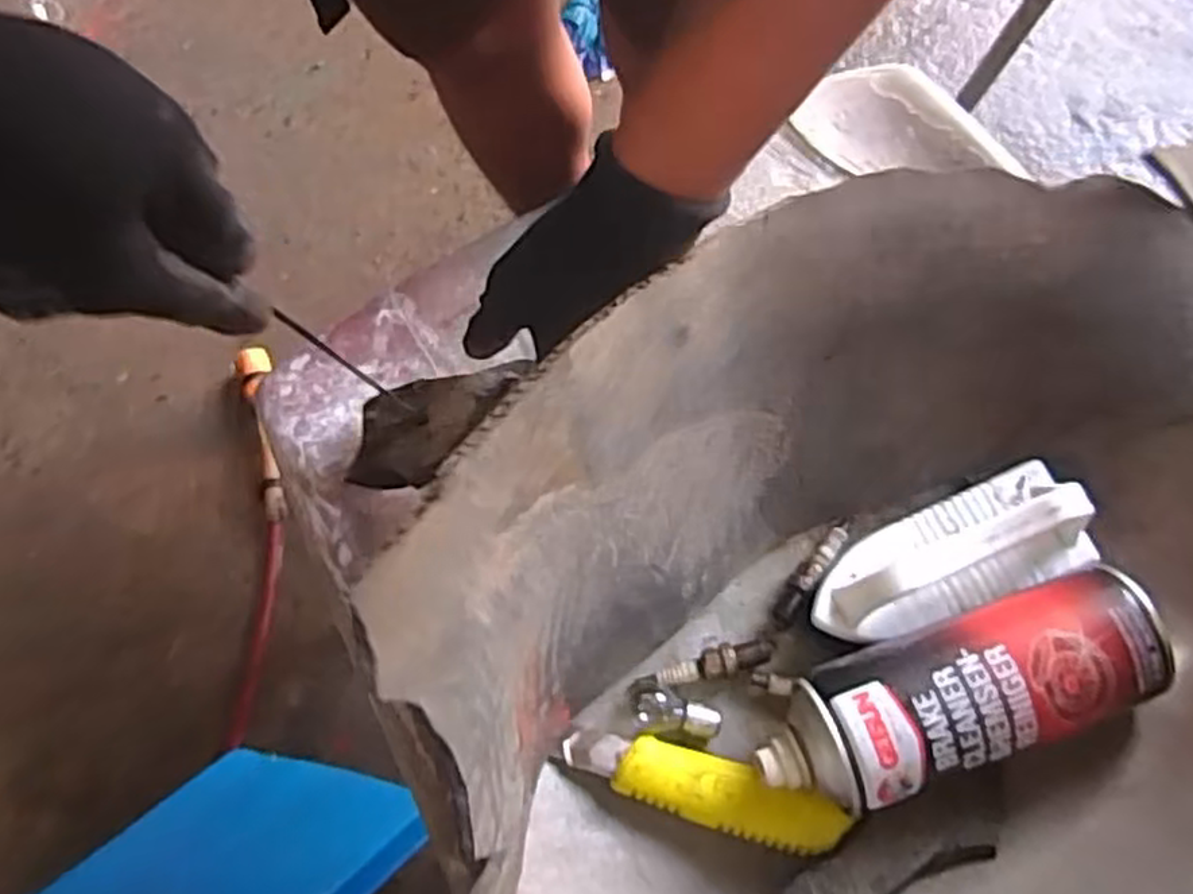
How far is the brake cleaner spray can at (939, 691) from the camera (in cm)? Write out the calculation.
Edges: (758, 770), (1159, 615)
Physical span ≈ 19.7 cm
Span in pixels = √((1159 - 758)² + (770 - 615)²) = 430 px
Focal length ≈ 930 px
Depth = focal length · physical span / span in pixels = 930 · 19.7 / 430 = 42.6 cm
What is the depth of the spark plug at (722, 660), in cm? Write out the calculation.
Edges: (656, 673), (774, 653)
Physical span ≈ 6.2 cm
Span in pixels = √((774 - 656)² + (673 - 653)²) = 120 px
Depth = focal length · physical span / span in pixels = 930 · 6.2 / 120 = 48.0 cm
